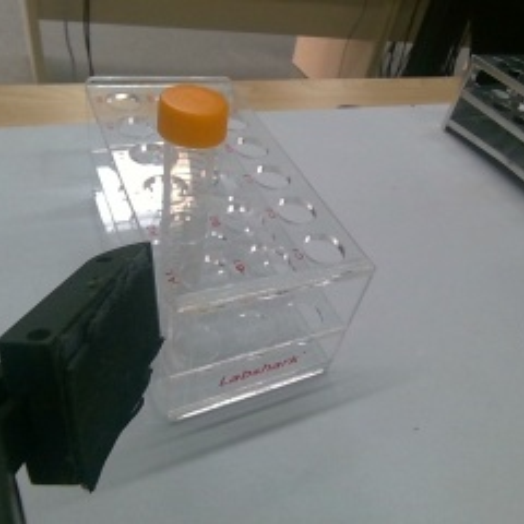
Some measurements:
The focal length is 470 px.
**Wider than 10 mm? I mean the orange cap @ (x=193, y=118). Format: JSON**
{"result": true}

